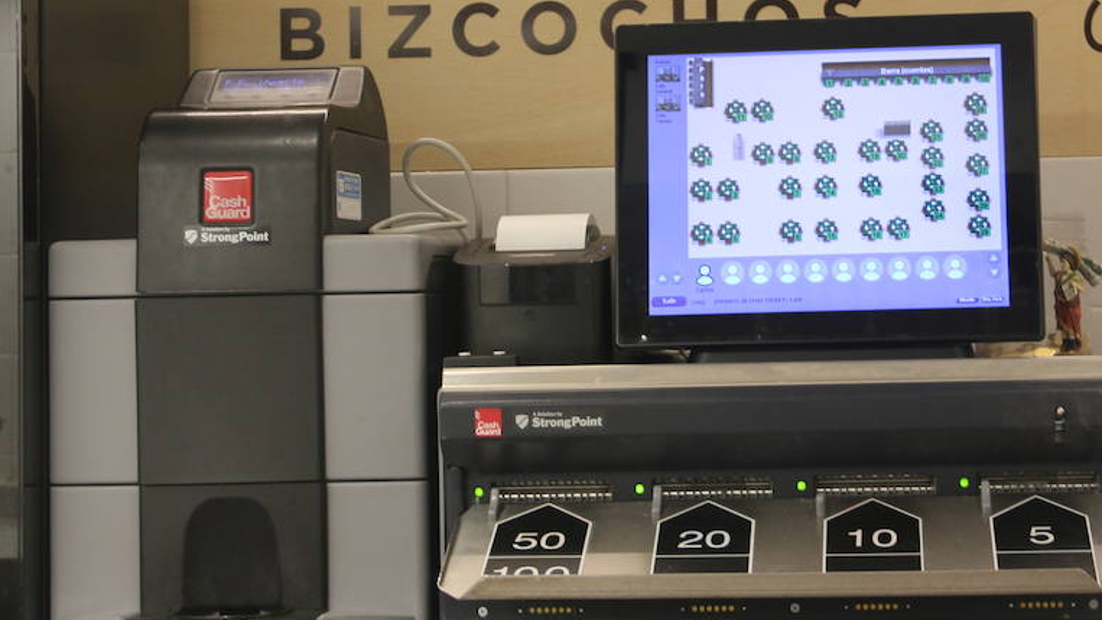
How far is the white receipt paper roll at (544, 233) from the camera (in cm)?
214.8
